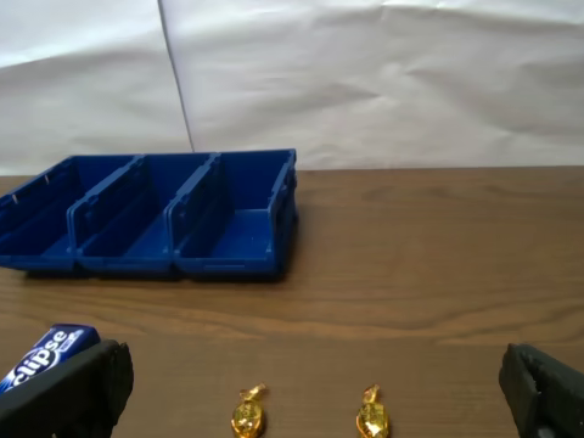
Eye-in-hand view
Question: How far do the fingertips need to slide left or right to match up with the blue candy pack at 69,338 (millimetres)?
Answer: 196 millimetres to the left, more or less.

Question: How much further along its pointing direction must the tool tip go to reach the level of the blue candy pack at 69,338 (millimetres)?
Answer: 149 millimetres forward.

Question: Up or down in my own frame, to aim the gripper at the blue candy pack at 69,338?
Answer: Move down.

